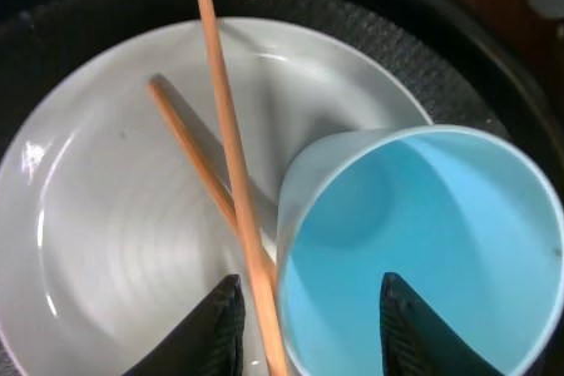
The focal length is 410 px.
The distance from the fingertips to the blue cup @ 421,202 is 7.9 cm.
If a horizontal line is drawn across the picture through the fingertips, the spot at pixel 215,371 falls below it.
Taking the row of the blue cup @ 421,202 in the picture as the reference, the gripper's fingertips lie below it.
